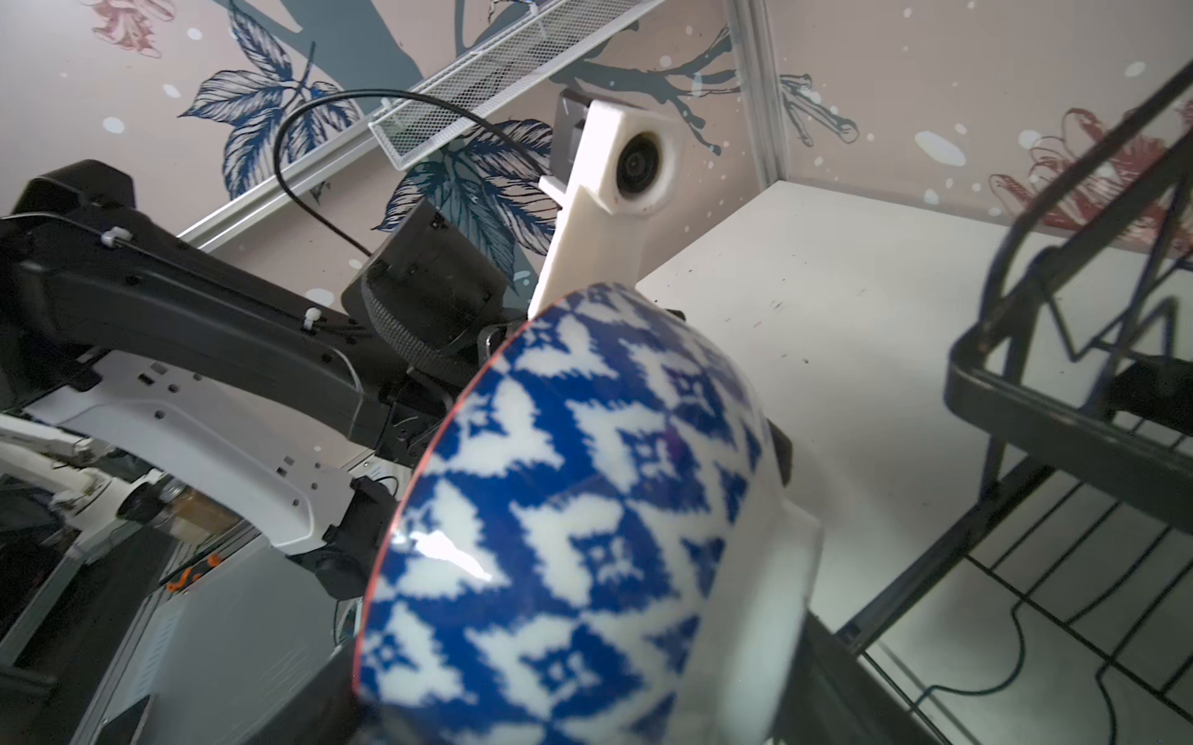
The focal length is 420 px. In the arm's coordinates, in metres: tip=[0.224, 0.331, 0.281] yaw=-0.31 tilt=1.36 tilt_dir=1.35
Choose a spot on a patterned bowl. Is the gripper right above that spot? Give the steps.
Patterned bowl: pixel (582, 516)
Where the gripper would land: (595, 606)
Gap right in the image ≈ 0.015 m (as if seen from straight overhead; perspective puts the point's pixel left of the landing spot)
Gap up in the image ≈ -0.008 m (as if seen from straight overhead; perspective puts the point's pixel above the landing spot)
Image right, in the arm's axes = (cos(yaw), sin(yaw)) = (cos(-0.31), sin(-0.31)) = (0.952, -0.305)
Image up, in the arm's axes = (-sin(yaw), cos(yaw)) = (0.305, 0.952)
Move = gap right × image right + gap up × image up = 0.015 × (0.952, -0.305) + (-0.008) × (0.305, 0.952) = (0.012, -0.012) m
New position = tip + move = (0.224, 0.331) + (0.012, -0.012) = (0.236, 0.319) m
Length of the move = √(0.012² + (-0.012)²) = 0.017 m
Lined up (within 0.02 m)? 0.017 < 0.02, so yes
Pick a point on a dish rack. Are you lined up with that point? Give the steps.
Dish rack: pixel (1033, 420)
Where the gripper would land: (595, 606)
Gap right in the image ≈ 0.112 m
Gap up in the image ≈ 0.035 m
Image right, in the arm's axes = (cos(yaw), sin(yaw)) = (cos(-0.31), sin(-0.31)) = (0.952, -0.305)
Image up, in the arm's axes = (-sin(yaw), cos(yaw)) = (0.305, 0.952)
Move = gap right × image right + gap up × image up = 0.112 × (0.952, -0.305) + 0.035 × (0.305, 0.952) = (0.117, -0.001) m
New position = tip + move = (0.224, 0.331) + (0.117, -0.001) = (0.341, 0.330) m
Length of the move = √(0.117² + (-0.001)²) = 0.117 m
Lined up (within 0.02 m)? 0.117 ≥ 0.02, so no
